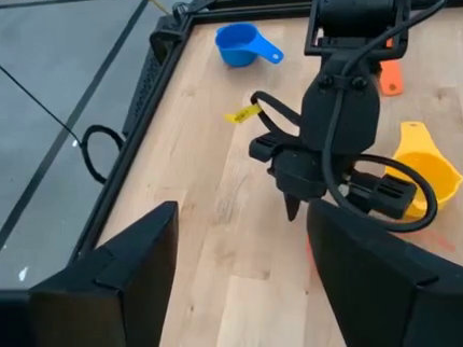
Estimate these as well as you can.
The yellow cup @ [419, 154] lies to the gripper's right.
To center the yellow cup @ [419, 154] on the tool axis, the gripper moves 0.225 m right and 0.080 m down.
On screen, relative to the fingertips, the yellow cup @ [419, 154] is higher.
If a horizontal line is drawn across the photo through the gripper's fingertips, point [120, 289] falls below it.
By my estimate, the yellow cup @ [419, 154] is 0.404 m from the camera.
